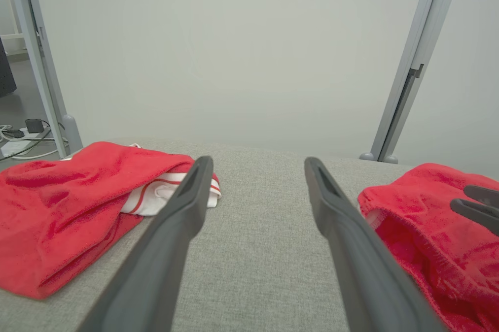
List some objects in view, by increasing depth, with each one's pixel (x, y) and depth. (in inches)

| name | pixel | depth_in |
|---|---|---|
| white power strip | [16, 148] | 38.0 |
| black power adapter | [33, 126] | 40.9 |

